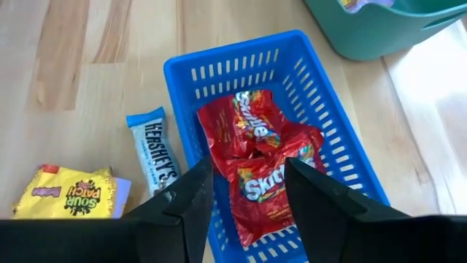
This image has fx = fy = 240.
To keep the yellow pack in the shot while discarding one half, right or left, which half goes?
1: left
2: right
2
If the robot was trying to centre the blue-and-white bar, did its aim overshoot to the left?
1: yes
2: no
2
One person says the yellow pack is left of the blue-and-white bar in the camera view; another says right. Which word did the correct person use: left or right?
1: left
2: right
1
